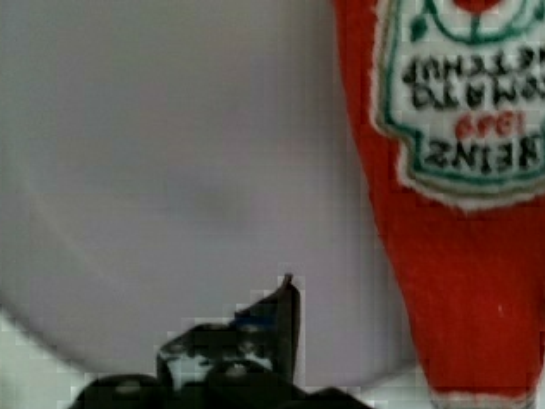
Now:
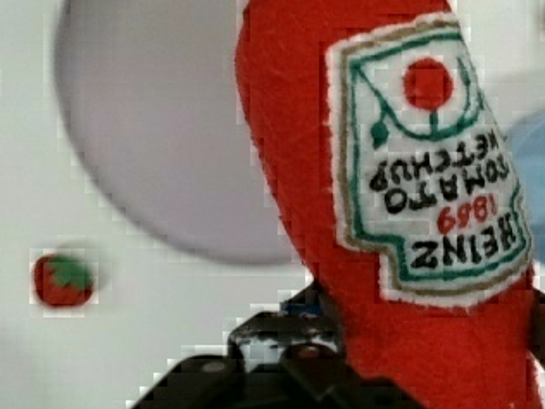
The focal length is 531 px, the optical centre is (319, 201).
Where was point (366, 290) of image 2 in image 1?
moved
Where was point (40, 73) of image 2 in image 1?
out of view
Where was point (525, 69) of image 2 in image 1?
out of view
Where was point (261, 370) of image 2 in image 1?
on the gripper
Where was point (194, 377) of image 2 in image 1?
on the gripper
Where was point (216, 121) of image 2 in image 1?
out of view
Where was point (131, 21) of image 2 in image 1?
out of view
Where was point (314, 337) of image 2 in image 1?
on the gripper
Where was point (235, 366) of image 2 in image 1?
on the gripper
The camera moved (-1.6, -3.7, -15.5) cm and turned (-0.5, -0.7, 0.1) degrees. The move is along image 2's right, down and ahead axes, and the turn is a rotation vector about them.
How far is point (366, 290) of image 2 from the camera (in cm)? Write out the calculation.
In image 1: it moved, so can't triangulate
Depth ≈ 13.6 cm
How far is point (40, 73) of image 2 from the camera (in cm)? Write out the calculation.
In image 1: out of view, so can't triangulate
Depth ≈ 37.7 cm
